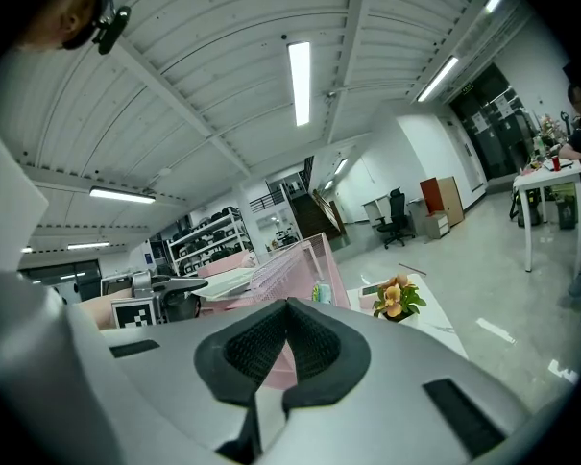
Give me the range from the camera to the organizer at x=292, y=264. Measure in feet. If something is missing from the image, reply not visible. 1.3
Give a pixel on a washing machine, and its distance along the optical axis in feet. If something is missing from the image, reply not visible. not visible
